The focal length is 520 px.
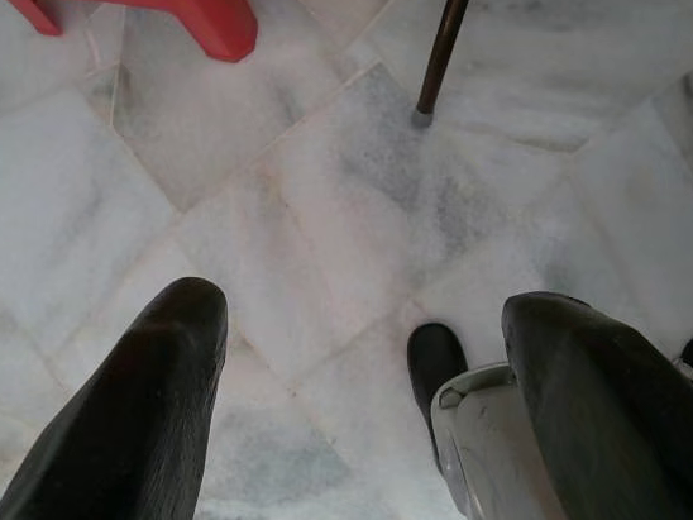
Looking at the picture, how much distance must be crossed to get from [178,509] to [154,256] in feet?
2.144

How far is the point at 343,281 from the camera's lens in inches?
25.62

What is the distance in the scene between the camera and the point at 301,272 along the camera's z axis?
0.657 meters

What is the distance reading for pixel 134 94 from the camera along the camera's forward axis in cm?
69.7

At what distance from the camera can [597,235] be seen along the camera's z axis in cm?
62.9

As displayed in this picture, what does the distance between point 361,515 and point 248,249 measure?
0.361 metres

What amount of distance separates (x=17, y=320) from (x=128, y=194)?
23.9cm

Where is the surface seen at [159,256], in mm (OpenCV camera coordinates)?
(-249, -5, 678)

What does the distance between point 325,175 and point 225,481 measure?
0.413m

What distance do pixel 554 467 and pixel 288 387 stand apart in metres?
0.586

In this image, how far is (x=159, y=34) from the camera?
2.288 feet

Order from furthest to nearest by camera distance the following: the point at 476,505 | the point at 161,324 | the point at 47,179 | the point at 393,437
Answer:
1. the point at 47,179
2. the point at 393,437
3. the point at 476,505
4. the point at 161,324

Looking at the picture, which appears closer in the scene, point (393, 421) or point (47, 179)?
point (393, 421)

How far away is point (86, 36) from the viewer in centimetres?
71.0

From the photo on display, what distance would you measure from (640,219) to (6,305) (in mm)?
838

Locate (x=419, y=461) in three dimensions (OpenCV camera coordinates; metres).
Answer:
(0.088, 0.245, 0.622)

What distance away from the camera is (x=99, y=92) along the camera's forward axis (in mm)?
703

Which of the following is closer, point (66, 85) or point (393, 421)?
point (393, 421)

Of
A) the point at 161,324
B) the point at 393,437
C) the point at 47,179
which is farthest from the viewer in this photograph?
the point at 47,179

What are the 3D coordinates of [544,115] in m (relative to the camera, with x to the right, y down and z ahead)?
(0.242, -0.177, 0.644)

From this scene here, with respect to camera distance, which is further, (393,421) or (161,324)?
(393,421)

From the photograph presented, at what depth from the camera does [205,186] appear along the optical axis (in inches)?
26.68

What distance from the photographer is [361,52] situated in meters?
0.668
